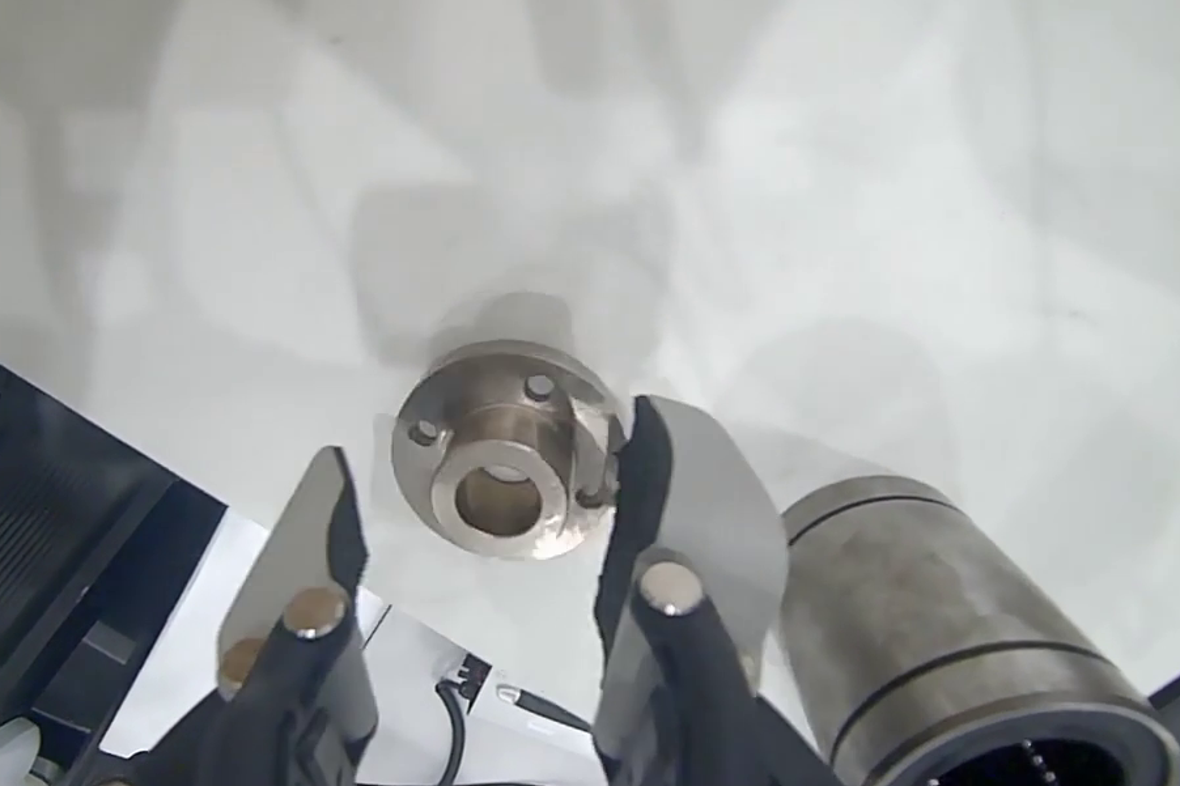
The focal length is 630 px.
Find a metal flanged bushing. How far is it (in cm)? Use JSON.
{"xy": [504, 440], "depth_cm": 12.0}
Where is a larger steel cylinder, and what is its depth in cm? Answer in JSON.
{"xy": [951, 695], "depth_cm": 9.1}
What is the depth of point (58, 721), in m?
0.720
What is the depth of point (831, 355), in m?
0.134
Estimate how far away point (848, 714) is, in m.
0.105
